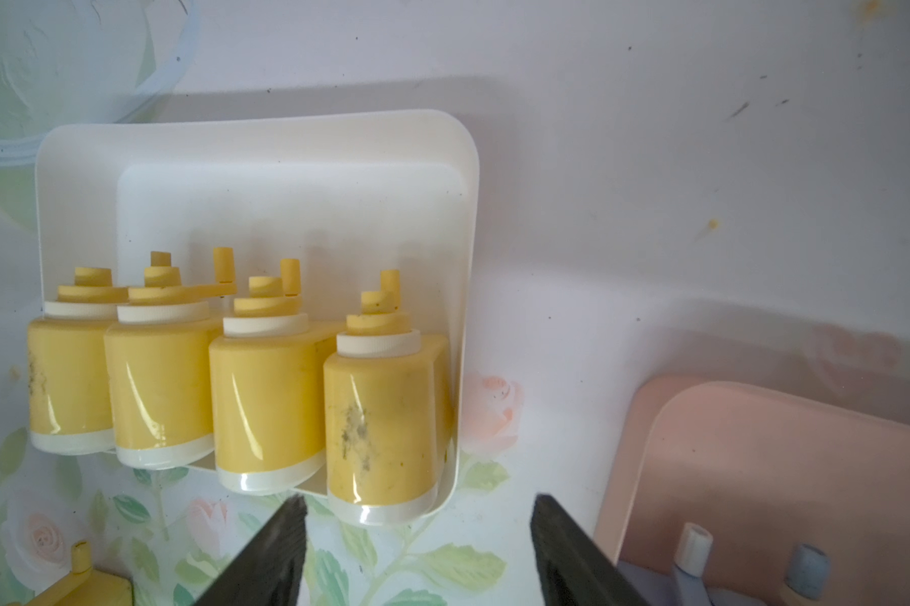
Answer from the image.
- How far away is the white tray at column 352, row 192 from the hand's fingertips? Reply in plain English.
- Distance from the fingertips to the white tray at column 352, row 192: 17.0 centimeters.
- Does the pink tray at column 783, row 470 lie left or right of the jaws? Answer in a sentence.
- Measured against the claw, the pink tray at column 783, row 470 lies right.
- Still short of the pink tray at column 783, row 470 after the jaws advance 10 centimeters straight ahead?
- nope
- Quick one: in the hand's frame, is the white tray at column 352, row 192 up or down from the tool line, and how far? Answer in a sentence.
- The up/down offset of the white tray at column 352, row 192 from the tool axis, in the end effector's frame, is 5.7 centimeters up.
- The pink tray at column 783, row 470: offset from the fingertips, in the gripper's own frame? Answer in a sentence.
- In the end effector's own frame, reaching the pink tray at column 783, row 470 takes a move of 18.2 centimeters right, 5.3 centimeters down and 5.9 centimeters forward.
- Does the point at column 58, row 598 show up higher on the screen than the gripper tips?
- Nope.
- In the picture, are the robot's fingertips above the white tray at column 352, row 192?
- Nope.
